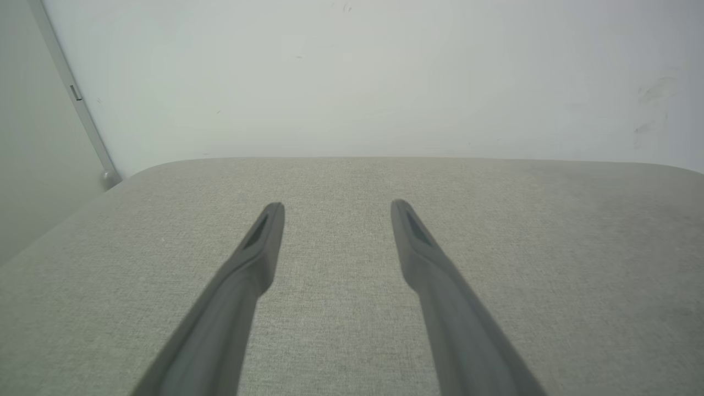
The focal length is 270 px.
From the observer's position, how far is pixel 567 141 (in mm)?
675

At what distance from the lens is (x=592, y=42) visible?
0.561m

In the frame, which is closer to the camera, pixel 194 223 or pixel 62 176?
pixel 194 223

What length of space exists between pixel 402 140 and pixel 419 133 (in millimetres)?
44

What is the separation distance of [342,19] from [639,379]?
0.664 meters

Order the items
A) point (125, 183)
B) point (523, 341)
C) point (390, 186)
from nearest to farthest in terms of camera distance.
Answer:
1. point (523, 341)
2. point (390, 186)
3. point (125, 183)

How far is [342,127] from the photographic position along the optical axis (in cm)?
67.1

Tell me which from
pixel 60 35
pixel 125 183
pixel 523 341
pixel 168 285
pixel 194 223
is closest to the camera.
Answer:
pixel 523 341

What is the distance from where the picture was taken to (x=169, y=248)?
0.932 ft

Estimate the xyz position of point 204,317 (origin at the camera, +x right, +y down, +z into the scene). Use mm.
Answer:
(-34, 30, 61)

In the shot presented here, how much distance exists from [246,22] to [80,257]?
522 mm

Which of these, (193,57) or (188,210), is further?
(193,57)

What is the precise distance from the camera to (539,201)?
35.4 centimetres

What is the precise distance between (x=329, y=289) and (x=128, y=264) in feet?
0.690

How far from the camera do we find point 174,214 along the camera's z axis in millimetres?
339

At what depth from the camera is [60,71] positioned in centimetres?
58.4

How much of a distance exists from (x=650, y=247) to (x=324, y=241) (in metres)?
0.358

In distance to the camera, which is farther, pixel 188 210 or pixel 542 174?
pixel 542 174

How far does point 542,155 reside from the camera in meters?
0.697

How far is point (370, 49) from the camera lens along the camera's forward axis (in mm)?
582

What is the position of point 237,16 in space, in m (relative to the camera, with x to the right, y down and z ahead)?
(-0.245, -0.368, 0.556)

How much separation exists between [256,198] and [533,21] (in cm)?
65.4

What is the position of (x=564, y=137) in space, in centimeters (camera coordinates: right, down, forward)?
(53.8, -13.4, 67.0)
